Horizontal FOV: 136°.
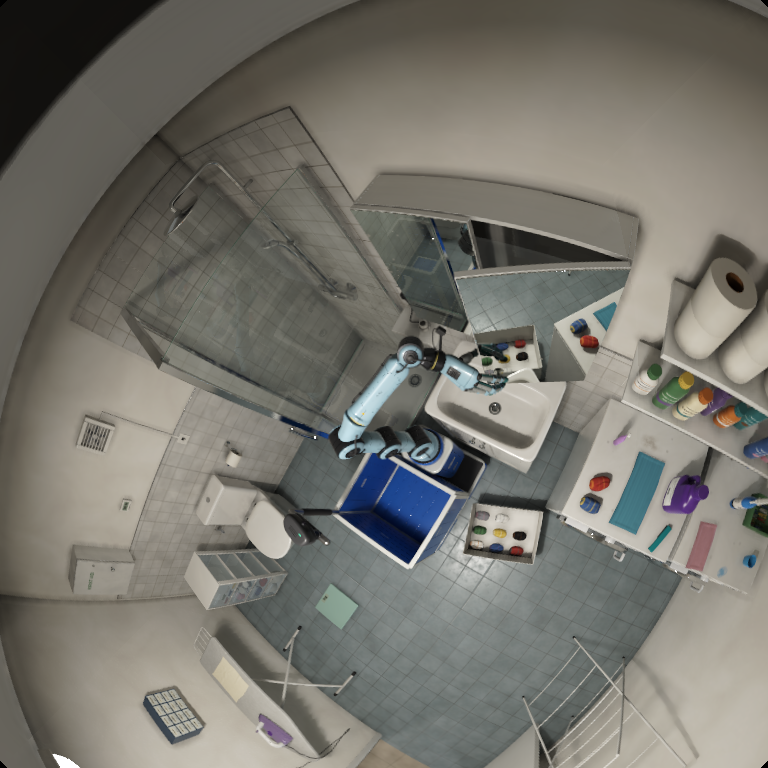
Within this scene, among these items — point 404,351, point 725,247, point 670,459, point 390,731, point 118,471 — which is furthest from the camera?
point 390,731

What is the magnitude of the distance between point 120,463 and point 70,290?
105.7 centimetres

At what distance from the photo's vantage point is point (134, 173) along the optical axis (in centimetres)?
98.4

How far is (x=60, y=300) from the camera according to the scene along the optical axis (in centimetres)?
93.8

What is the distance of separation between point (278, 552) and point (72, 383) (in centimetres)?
174.5

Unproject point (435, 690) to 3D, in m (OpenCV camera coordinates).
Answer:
(0.388, 2.307, 1.644)

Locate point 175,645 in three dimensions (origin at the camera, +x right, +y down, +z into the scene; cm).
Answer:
(-163.1, 204.6, 156.7)

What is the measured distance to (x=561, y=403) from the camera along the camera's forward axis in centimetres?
169.5

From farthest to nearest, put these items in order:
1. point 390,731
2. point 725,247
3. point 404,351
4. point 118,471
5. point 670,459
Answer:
1. point 390,731
2. point 118,471
3. point 670,459
4. point 404,351
5. point 725,247

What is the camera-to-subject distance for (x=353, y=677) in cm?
188.6

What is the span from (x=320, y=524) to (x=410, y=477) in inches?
37.37

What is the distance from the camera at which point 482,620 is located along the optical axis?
1.767 metres

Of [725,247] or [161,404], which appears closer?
[725,247]

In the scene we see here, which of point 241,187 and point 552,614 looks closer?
point 241,187

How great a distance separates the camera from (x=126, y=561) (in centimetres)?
149.7

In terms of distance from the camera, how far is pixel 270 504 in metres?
2.216

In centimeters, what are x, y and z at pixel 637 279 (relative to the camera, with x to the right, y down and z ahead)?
(64.2, -26.5, 61.5)

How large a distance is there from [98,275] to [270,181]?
3.126 ft

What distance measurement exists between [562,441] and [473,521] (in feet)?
2.740

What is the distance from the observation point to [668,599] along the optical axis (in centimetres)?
125.6

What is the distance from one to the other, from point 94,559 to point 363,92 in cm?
267.7

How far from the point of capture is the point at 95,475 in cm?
133.3
